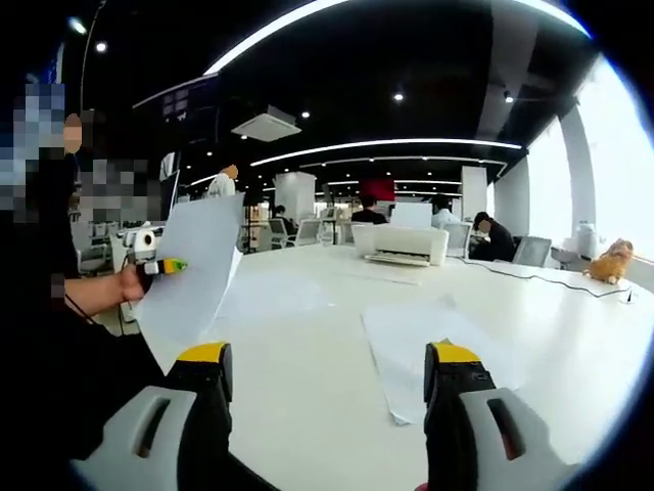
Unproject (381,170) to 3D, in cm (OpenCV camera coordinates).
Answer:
(149.8, -217.3, 555.6)

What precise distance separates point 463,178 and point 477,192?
1.675 feet

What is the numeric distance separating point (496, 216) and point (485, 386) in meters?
6.72

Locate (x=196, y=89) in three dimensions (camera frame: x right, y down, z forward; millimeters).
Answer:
(-582, -709, 624)

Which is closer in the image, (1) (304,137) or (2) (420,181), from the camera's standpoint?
(1) (304,137)

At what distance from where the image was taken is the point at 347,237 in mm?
2794

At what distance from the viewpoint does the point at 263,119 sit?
275.0 centimetres

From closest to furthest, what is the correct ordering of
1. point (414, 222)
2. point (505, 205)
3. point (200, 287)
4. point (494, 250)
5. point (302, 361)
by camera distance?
point (302, 361) → point (200, 287) → point (414, 222) → point (494, 250) → point (505, 205)

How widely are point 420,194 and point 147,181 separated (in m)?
7.01

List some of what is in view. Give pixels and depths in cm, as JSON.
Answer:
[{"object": "printer", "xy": [405, 243], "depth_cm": 86.4}, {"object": "white paper sheet", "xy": [189, 268], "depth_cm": 34.6}]

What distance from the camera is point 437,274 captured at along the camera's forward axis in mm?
649

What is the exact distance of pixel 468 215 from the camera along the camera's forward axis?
4.41m

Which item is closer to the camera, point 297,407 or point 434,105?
point 297,407

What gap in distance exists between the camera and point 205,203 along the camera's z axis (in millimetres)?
396

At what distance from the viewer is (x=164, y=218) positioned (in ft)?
2.47

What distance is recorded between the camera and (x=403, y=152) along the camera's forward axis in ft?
15.05

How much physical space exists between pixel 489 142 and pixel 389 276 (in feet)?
13.58

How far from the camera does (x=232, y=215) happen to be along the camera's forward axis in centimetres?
37.7
